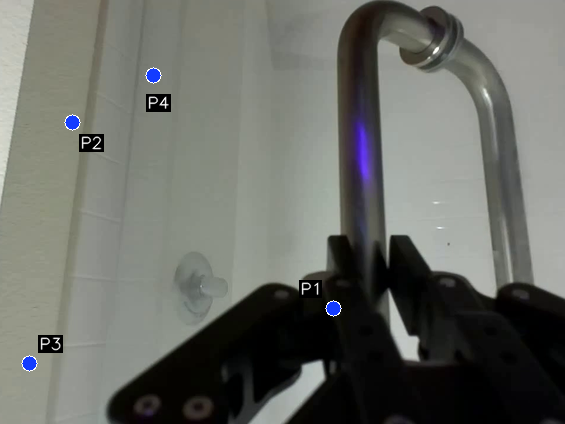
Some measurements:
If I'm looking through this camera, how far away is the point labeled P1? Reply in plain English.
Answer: The camera sees the point labeled P1 at a depth of 11.1 centimetres.
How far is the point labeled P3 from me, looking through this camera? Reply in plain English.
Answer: Relative to the camera, the point labeled P3 sits at a depth of 64.8 centimetres.
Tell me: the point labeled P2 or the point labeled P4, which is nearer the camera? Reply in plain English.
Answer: Weighing the point labeled P2 against the point labeled P4 for camera distance, the nearer is the point labeled P2.
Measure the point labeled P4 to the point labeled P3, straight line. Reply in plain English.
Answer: In the real scene, the point labeled P4 and the point labeled P3 are separated by 54.8 centimetres, point to point.
